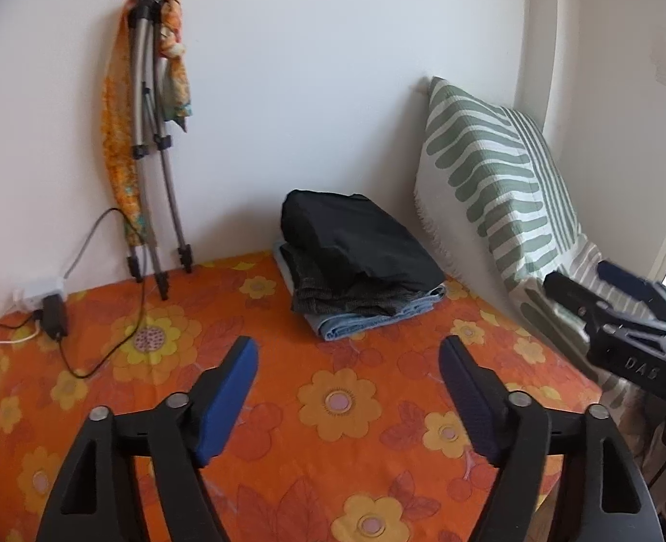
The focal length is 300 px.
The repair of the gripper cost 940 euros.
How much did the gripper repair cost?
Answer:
The gripper repair cost 940 euros.
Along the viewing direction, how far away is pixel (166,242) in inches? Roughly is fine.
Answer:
20 inches
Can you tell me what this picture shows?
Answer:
Robot gripper fingers reach over a bright floral cloth holding a stack of folded clothes, with a tripod and scarf against the wall and a green and white patterned cushion in the corner.
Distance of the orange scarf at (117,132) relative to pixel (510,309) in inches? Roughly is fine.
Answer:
32 inches
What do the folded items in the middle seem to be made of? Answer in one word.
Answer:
Fabric
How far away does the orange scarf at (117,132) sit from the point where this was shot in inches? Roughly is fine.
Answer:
13 inches
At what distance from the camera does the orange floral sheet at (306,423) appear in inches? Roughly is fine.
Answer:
12 inches
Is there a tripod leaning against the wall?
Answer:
Yes, there is.
